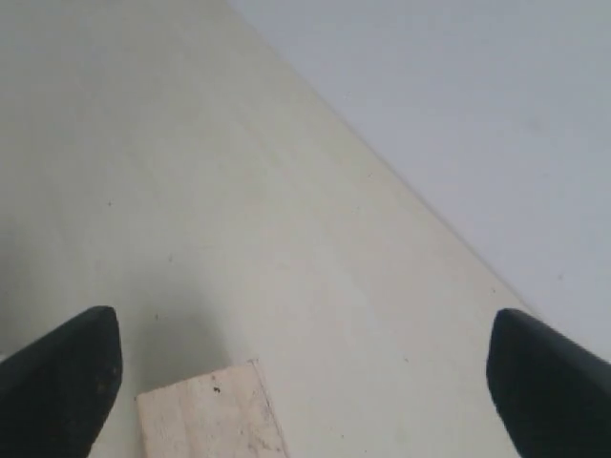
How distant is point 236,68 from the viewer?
1.695 feet

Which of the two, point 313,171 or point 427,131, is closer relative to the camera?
point 427,131

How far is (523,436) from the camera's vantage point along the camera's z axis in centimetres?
10.5

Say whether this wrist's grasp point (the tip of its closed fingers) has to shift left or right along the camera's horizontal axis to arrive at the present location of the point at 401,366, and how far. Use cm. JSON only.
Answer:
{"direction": "right", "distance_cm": 6.4}

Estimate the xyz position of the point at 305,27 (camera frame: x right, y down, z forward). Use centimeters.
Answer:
(0.1, -18.0, 46.9)

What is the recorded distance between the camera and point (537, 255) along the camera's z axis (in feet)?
1.065

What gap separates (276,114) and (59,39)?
0.243 metres

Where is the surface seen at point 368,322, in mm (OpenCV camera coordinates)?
(45, 81, 335)

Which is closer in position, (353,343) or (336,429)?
(336,429)

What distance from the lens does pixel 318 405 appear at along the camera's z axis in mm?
291

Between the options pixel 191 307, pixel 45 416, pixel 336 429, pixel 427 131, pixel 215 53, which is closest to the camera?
pixel 45 416

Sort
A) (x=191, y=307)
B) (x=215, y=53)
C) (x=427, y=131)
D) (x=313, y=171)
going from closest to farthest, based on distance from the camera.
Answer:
1. (x=191, y=307)
2. (x=427, y=131)
3. (x=313, y=171)
4. (x=215, y=53)

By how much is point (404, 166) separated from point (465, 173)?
0.068 m

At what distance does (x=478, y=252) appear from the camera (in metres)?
0.374

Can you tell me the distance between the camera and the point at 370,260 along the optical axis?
0.372 metres

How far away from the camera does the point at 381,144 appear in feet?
1.406

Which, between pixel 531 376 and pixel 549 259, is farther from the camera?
pixel 549 259

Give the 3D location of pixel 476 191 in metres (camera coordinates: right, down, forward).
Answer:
(0.128, -0.013, 0.350)

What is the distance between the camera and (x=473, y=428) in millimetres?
298

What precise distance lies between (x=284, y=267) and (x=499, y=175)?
166mm

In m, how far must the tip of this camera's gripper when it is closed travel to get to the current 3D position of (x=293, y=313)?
0.214

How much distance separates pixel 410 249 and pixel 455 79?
0.137 meters

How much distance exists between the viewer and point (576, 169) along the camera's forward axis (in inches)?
11.02

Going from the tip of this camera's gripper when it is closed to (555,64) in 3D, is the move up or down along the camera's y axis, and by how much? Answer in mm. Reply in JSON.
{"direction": "up", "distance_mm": 115}

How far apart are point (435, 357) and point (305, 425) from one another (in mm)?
103

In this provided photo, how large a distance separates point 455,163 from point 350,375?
173 mm

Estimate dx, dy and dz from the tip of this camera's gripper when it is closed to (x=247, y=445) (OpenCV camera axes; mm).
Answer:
(-26, 69, 86)
